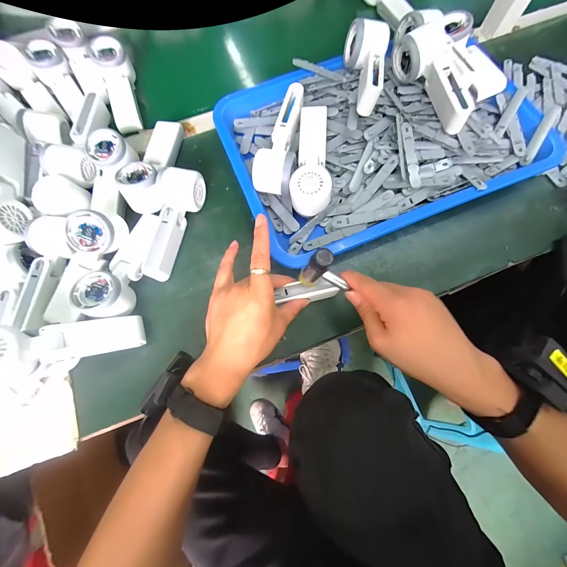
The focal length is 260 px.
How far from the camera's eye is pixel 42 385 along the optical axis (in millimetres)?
334

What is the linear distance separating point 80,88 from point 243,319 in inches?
21.88

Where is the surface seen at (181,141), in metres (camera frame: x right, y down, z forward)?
(-0.175, -0.243, 0.437)

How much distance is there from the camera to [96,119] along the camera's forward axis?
42.3cm

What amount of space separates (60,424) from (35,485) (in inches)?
18.30

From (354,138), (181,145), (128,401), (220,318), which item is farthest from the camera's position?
(181,145)

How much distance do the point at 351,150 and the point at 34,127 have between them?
1.607ft

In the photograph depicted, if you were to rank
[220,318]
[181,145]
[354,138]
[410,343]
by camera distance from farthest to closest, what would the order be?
[181,145]
[354,138]
[220,318]
[410,343]

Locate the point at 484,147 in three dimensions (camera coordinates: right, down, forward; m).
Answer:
(0.313, -0.212, 0.397)

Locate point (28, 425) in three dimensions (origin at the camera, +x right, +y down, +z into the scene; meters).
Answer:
(-0.325, 0.181, 0.325)

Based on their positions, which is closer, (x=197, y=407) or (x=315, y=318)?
(x=197, y=407)

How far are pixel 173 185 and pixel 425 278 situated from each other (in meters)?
0.383

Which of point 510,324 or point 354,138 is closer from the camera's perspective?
point 354,138

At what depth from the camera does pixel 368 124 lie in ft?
1.299

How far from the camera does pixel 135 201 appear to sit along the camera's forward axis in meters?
0.376

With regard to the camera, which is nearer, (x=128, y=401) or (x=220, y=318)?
(x=220, y=318)

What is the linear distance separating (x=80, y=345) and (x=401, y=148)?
0.492 meters

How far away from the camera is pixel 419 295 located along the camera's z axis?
9.75 inches

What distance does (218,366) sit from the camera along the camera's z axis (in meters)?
0.248

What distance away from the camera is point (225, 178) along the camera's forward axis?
0.424 meters

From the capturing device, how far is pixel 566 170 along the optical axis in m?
0.408

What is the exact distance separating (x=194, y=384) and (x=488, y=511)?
4.232 feet

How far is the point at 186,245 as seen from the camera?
382 mm
